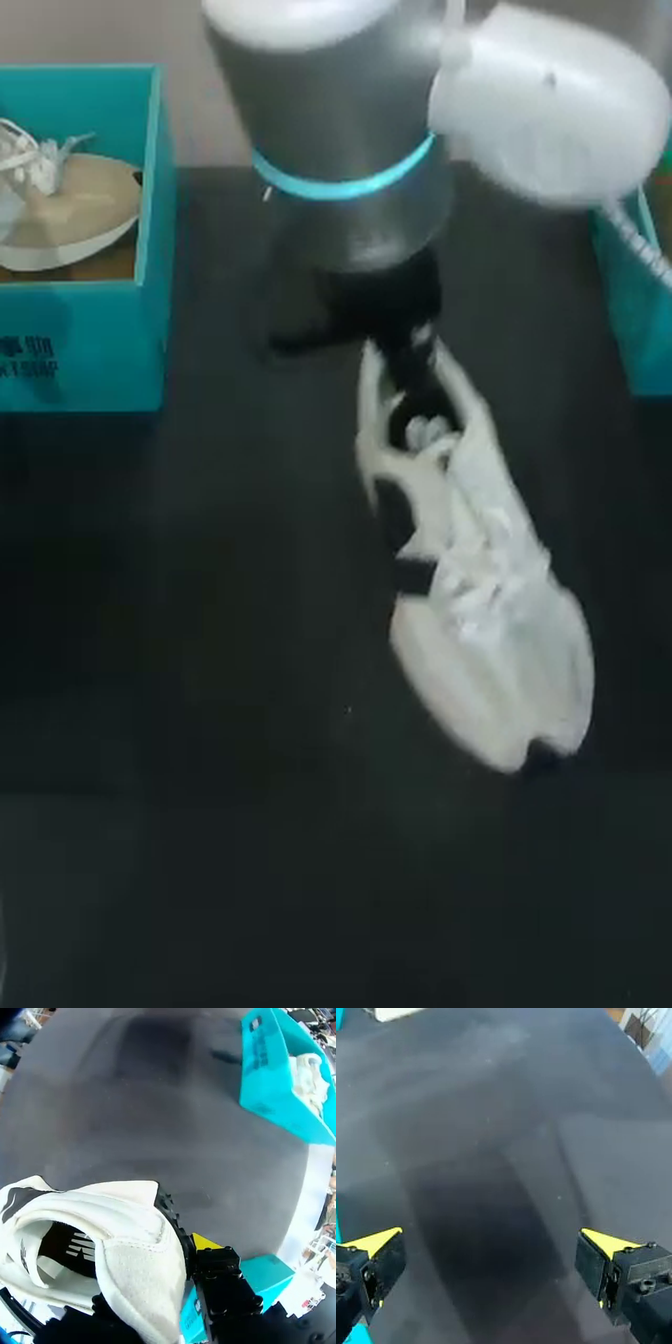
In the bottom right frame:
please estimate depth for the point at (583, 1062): Approximately 0.399 m.
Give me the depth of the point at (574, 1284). Approximately 0.293 m.
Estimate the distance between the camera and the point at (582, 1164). Approximately 0.340 m.
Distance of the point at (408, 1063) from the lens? Approximately 0.377 m.
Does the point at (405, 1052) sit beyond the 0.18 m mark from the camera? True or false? True.
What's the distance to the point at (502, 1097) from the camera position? Approximately 0.364 m.
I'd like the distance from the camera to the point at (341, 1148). Approximately 0.323 m.
